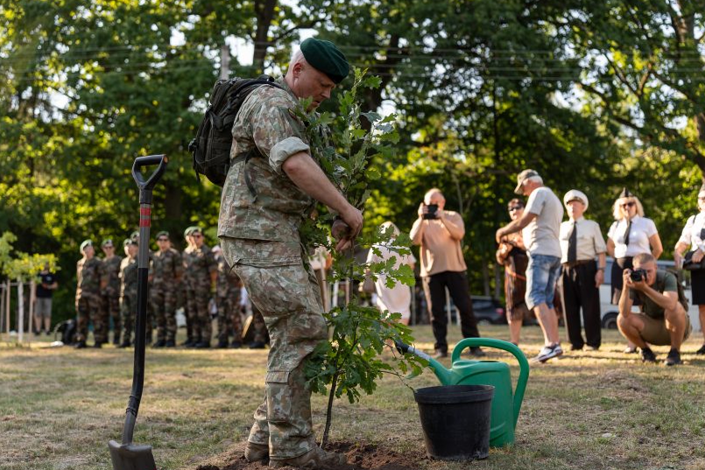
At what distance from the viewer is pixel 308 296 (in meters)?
4.31

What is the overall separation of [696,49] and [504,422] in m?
24.0

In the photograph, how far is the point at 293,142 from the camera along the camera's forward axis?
4.05 metres

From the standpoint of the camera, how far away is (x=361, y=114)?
15.6 feet

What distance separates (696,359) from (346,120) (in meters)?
6.25

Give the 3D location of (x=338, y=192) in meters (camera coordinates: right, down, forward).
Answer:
(-0.07, -0.21, 4.18)

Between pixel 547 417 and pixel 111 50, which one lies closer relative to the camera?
pixel 547 417

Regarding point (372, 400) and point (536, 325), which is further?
point (536, 325)

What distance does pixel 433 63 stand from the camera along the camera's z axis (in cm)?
2438

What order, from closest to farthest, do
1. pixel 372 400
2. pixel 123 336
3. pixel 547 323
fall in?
pixel 372 400 → pixel 547 323 → pixel 123 336

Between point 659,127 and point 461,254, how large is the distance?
17.1 metres

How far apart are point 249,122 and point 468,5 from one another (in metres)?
20.8

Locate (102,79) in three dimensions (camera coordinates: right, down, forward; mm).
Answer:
(-6830, -4265, 22978)

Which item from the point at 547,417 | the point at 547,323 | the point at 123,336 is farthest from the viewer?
the point at 123,336

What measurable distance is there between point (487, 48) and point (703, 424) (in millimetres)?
20047

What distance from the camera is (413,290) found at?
87.1 ft

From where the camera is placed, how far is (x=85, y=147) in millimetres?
25338

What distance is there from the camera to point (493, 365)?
16.2 ft

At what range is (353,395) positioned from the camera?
4.49 m

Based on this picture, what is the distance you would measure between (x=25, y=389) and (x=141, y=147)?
15187mm

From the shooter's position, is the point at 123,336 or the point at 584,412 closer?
the point at 584,412

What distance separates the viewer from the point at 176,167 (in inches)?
929

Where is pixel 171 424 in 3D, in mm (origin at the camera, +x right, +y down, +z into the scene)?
(-1380, 1446, 6354)
